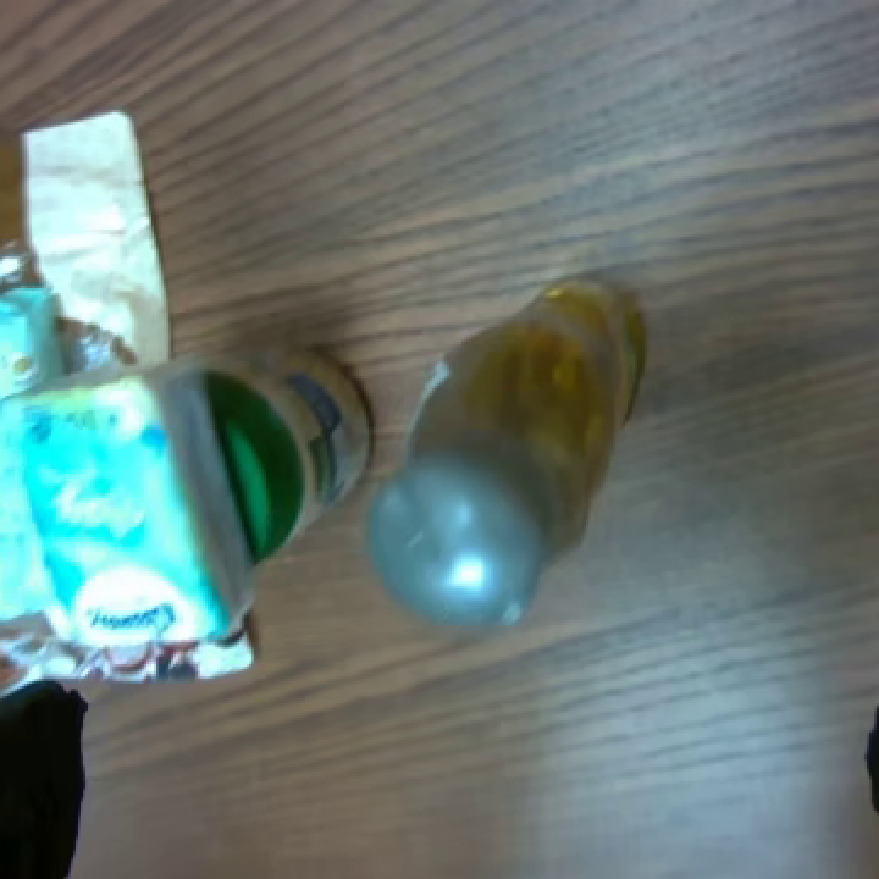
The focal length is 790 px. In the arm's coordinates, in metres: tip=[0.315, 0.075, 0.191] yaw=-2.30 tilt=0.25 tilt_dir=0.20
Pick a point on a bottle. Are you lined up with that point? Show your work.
Bottle: at (482, 504)
Going straight down, the gripper lands at: (540, 587)
Error right in the picture ≈ -0.010 m
Error up in the picture ≈ 0.014 m
Picture right, in the arm's axes = (cos(yaw), sin(yaw)) = (cos(-2.30), sin(-2.30)) = (-0.666, -0.746)
Picture up, in the arm's axes = (-sin(yaw), cos(yaw)) = (0.746, -0.666)
Move = error right × picture right + error up × picture up = -0.010 × (-0.666, -0.746) + 0.014 × (0.746, -0.666) = (0.017, -0.002) m
Goal = tip + move = (0.315, 0.075) + (0.017, -0.002) = (0.332, 0.073) m
Length of the move = √(0.017² + (-0.002)²) = 0.017 m
Lined up (within 0.02 m)? 0.017 < 0.02, so yes
